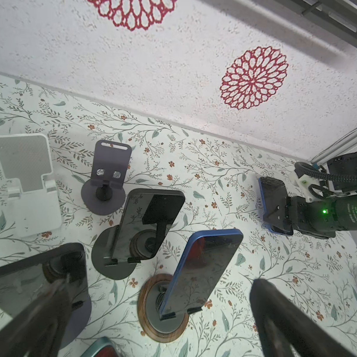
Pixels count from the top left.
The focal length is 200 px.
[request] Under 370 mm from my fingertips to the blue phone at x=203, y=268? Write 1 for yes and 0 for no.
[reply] 1
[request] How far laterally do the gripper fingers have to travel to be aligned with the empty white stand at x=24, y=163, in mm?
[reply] Left 203 mm
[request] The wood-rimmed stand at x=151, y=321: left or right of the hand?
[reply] Left
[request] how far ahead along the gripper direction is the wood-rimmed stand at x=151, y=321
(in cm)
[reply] 11.8 cm
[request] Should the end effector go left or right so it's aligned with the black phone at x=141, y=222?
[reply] Left
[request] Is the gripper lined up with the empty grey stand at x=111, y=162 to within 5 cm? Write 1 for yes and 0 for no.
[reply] 0
